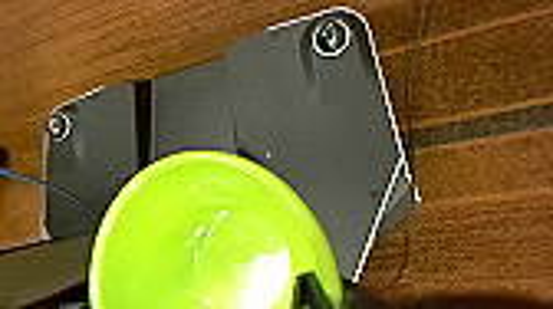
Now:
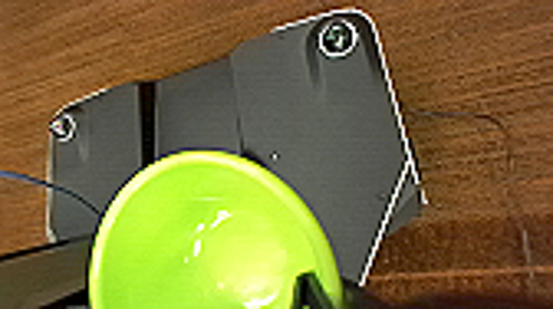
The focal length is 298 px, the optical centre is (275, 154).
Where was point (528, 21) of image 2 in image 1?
out of view
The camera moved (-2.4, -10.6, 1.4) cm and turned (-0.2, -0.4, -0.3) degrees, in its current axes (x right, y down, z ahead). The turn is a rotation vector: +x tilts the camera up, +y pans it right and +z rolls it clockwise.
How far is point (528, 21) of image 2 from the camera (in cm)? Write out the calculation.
Match in image 1: out of view, so can't triangulate
Estimated depth ≈ 54.9 cm
